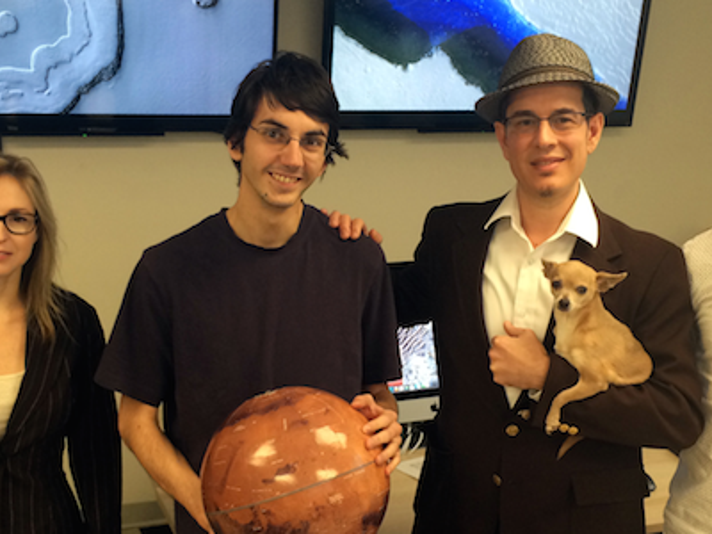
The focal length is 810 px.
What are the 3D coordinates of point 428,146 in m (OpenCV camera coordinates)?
(0.31, -0.51, 3.46)

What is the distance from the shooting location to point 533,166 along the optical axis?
1685mm

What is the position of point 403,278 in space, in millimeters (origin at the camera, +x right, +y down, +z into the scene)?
(116, 28, 1990)

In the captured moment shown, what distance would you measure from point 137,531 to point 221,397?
1993mm

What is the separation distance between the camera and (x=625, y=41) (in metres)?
3.59

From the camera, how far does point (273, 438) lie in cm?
122

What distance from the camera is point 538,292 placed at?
1714 mm

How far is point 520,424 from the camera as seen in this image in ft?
5.56

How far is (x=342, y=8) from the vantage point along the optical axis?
3.07m

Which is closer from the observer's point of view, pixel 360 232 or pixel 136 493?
pixel 360 232

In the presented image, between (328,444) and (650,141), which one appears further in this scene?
(650,141)

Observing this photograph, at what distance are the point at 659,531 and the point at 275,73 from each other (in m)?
1.83

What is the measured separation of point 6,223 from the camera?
1.80 m

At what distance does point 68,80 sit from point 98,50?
0.15 m

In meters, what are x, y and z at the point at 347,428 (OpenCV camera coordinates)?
(-0.01, 0.25, 1.26)

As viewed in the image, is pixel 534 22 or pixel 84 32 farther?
pixel 534 22

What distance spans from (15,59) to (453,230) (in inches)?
67.0

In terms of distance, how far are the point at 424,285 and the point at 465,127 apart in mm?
1653

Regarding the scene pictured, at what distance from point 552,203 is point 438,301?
336mm

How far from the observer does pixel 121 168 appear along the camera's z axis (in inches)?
119

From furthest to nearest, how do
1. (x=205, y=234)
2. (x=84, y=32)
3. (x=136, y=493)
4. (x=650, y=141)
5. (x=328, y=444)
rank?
(x=650, y=141), (x=136, y=493), (x=84, y=32), (x=205, y=234), (x=328, y=444)

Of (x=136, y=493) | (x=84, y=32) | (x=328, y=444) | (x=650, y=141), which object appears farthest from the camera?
(x=650, y=141)

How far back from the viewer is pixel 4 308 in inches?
74.0
